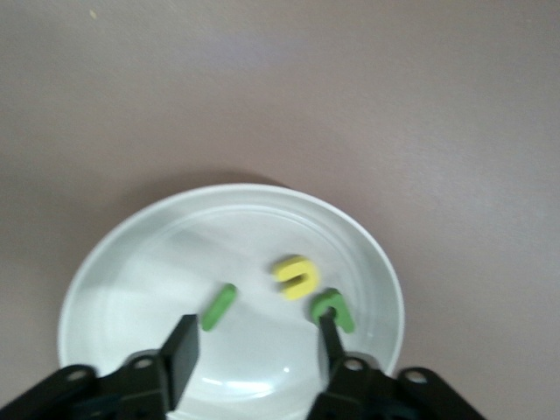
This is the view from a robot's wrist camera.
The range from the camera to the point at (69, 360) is 187 mm.
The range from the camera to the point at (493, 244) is 236 mm.
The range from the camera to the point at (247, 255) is 203 mm.
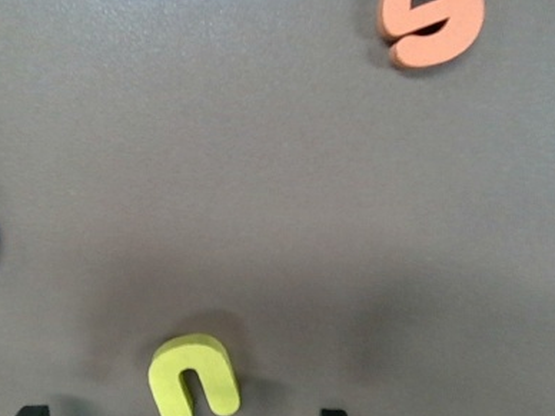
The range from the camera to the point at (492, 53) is 156 mm.
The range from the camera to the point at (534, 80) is 158 mm.
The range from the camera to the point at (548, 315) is 168 mm.
